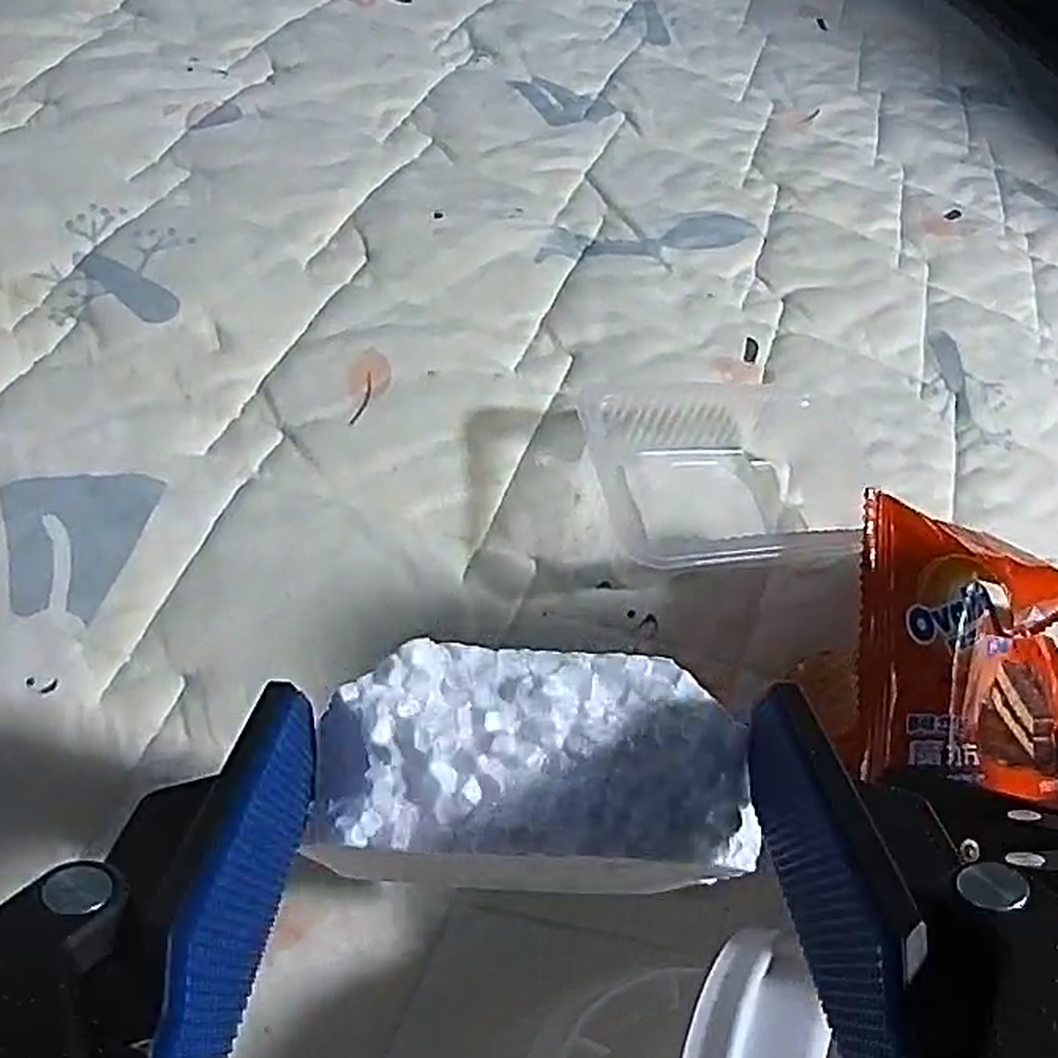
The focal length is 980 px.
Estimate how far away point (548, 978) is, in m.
0.194
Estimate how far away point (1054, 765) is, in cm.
24.3
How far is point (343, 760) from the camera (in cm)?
11.9
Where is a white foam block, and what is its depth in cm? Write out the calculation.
Position in the image: (452, 749)
Edge pixels: (533, 856), (546, 652)
Size in the image = √((546 - 533)² + (856 - 652)²) = 204 px
Physical size ≈ 2.7 cm
Distance = focal length · physical size / size in the image = 980 · 2.7 / 204 = 13.0 cm
